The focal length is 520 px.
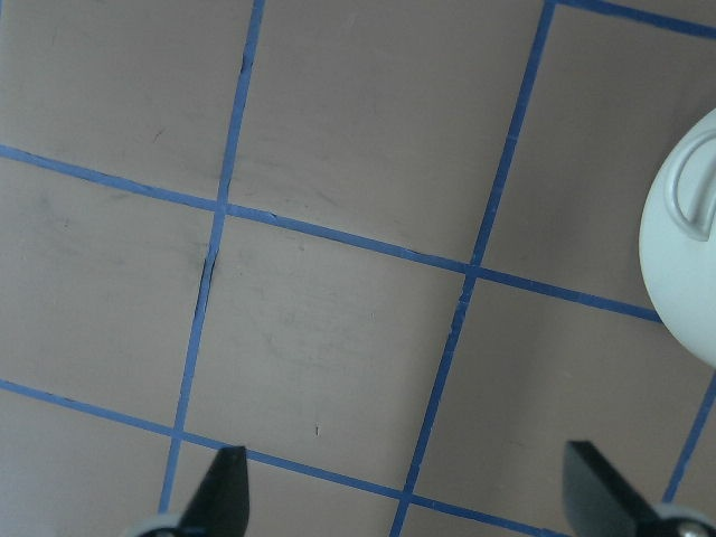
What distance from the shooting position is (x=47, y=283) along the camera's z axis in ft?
1.68

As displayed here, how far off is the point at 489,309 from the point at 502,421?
0.11m

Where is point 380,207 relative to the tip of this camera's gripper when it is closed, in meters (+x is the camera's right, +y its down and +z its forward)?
(0.004, -0.113, 0.308)

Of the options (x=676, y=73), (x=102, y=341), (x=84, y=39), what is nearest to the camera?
(x=676, y=73)

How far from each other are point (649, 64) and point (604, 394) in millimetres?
292

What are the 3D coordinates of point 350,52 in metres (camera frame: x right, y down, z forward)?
(-0.011, -0.186, 0.447)

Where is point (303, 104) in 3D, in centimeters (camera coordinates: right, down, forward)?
(-5.2, -14.4, 45.8)

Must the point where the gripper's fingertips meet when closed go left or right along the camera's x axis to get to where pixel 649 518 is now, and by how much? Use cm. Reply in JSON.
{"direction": "right", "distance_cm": 4.9}

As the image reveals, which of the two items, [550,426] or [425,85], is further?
[550,426]

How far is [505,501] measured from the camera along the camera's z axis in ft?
1.67

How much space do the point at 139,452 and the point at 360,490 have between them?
9.18 inches

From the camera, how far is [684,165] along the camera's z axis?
0.33m

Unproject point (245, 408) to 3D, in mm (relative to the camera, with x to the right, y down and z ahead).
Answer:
(-117, 141, 517)

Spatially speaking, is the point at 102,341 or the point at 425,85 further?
the point at 102,341

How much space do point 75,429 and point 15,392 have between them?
74 mm

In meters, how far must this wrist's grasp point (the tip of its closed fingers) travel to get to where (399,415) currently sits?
0.35

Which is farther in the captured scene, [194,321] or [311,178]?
[194,321]

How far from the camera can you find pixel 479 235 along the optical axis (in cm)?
46.5

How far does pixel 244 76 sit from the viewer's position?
45.9cm

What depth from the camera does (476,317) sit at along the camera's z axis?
1.571 ft

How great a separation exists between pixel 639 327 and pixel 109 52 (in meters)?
0.54

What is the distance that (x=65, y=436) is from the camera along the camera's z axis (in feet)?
1.78

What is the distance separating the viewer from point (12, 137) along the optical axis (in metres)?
0.49

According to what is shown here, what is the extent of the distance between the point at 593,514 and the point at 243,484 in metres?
0.09

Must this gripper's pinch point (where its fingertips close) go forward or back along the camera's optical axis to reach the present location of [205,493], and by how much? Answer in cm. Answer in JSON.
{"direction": "back", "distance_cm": 4.1}

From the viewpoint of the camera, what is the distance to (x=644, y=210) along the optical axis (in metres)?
0.42

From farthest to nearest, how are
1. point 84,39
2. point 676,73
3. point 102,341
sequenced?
point 102,341 → point 84,39 → point 676,73
